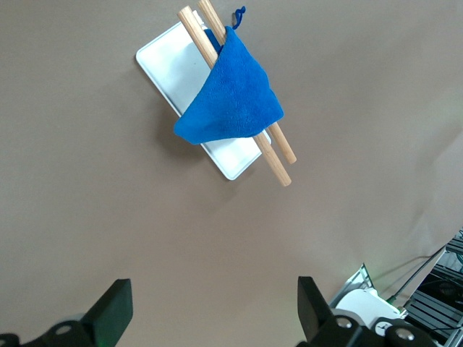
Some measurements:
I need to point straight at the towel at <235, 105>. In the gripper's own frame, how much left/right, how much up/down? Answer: 12 mm right, then 128 mm up
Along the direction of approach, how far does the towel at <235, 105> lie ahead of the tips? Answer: 160 mm
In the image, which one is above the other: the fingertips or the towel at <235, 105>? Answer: the towel at <235, 105>
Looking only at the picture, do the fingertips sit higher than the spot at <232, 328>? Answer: yes
